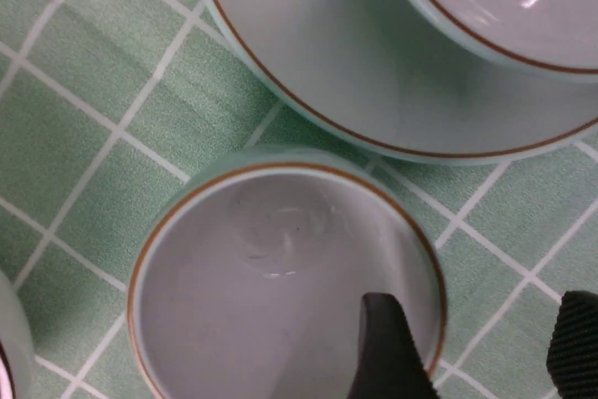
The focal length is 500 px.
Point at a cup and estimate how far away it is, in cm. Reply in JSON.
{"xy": [283, 236], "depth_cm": 18.6}
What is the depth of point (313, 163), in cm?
10.4
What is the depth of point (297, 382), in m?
0.142
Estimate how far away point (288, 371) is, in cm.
14.6
